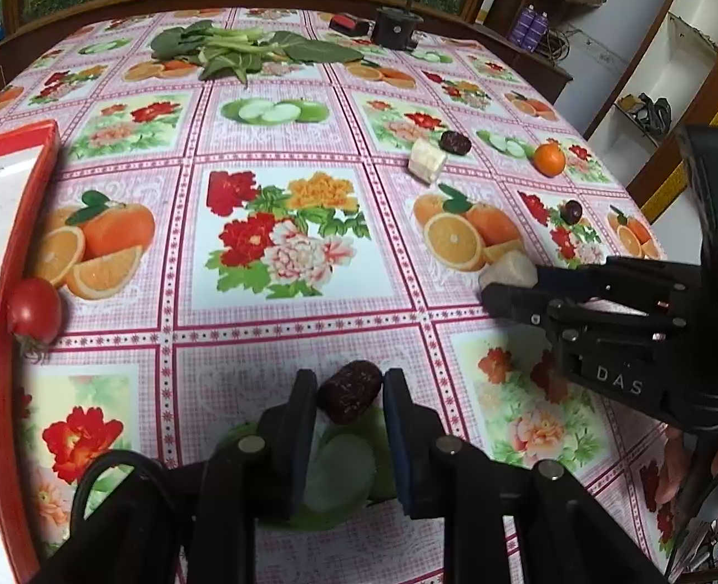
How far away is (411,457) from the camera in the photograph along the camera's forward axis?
7.3cm

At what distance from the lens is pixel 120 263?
14.0 cm

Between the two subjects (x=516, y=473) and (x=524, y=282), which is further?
(x=524, y=282)

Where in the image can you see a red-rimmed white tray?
(23,220)

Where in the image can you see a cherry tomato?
(35, 313)

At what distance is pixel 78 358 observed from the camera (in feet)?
0.363

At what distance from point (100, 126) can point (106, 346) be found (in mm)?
196

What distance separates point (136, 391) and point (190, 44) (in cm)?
36.7

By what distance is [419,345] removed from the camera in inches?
6.33

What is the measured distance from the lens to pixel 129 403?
11.0 cm

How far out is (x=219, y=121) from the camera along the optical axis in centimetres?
21.7

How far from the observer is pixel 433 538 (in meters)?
0.112

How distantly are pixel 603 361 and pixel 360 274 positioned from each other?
12.1 centimetres

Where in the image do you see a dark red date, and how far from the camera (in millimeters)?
(351, 391), 117 millimeters

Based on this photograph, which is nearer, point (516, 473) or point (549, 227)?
point (516, 473)

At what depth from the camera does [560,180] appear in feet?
1.006

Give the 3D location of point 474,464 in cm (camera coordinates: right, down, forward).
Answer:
(2.7, 3.9, 6.7)

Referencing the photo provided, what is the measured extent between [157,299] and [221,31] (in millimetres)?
343

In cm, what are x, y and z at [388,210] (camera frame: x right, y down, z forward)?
(1.8, -5.0, 20.6)

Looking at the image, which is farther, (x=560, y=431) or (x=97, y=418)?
(x=560, y=431)

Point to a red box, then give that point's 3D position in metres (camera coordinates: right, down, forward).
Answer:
(350, 24), at (-0.009, -0.401, 0.396)
